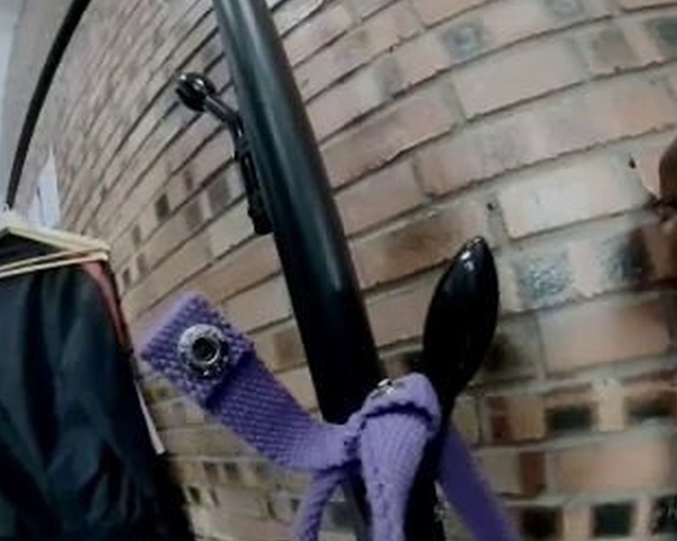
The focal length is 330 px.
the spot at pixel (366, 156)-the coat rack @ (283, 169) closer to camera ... the coat rack @ (283, 169)
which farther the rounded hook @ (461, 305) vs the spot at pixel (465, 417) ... the spot at pixel (465, 417)
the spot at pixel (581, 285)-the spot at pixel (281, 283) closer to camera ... the spot at pixel (581, 285)
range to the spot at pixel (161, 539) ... 20.1 inches
